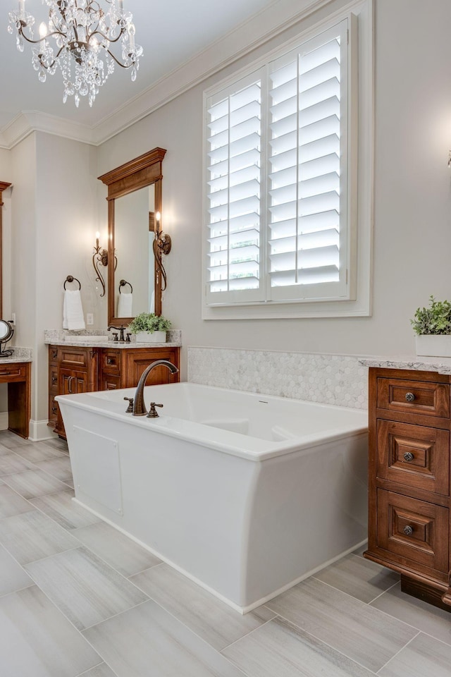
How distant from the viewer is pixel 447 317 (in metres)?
1.82

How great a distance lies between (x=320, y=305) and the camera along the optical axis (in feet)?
8.77

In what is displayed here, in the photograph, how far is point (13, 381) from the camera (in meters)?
4.28

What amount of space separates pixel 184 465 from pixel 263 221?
1655 millimetres

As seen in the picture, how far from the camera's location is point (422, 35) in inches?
87.1

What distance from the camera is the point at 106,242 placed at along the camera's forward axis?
4.64 metres

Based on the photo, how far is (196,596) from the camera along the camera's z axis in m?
1.79

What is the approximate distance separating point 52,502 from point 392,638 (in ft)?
6.51

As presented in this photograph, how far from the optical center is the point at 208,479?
179cm

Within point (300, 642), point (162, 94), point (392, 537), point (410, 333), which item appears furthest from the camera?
point (162, 94)

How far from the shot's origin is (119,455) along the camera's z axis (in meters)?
2.31

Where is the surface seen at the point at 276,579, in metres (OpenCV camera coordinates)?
(0.19, 0.91, 1.80)

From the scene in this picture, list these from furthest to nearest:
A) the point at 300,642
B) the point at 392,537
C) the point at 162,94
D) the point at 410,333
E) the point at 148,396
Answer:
the point at 162,94
the point at 148,396
the point at 410,333
the point at 392,537
the point at 300,642

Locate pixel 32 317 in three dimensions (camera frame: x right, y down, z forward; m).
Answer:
(-1.79, -0.19, 4.40)

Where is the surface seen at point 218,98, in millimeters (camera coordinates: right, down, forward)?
(-51, -1670, 3295)

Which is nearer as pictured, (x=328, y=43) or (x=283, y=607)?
(x=283, y=607)

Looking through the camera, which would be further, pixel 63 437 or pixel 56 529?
pixel 63 437

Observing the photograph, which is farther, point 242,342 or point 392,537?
point 242,342

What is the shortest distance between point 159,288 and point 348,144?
198cm

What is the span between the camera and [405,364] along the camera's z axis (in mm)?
1730

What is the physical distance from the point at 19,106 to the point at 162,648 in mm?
4381

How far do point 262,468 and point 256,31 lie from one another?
2.75 m

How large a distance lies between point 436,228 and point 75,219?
139 inches
